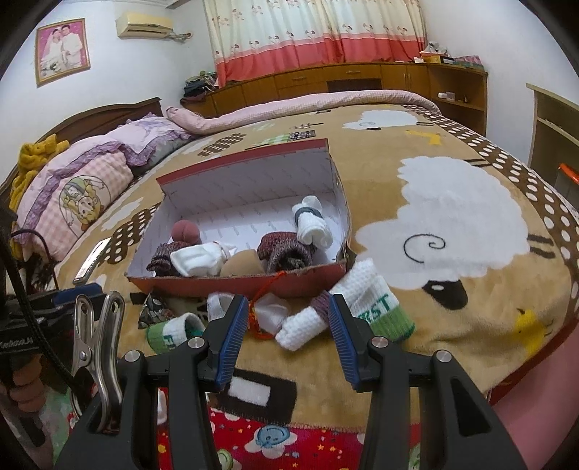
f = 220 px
Relative to the camera, the surface at (226, 98) sits at a depth of 206.3 cm.
Comparing the surface at (305, 133) with the surface at (341, 419), the nearer to the camera is the surface at (341, 419).
The picture puts the surface at (280, 323) at a depth of 18.8 cm.
The surface at (210, 388) appears at a camera distance of 6.1 cm.
The depth of the surface at (176, 234) is 28.4 cm.
From the lens, the surface at (212, 324) is about 8.8 cm away.
distance from the surface at (341, 419) to the surface at (305, 133) is roughly 73.4 cm
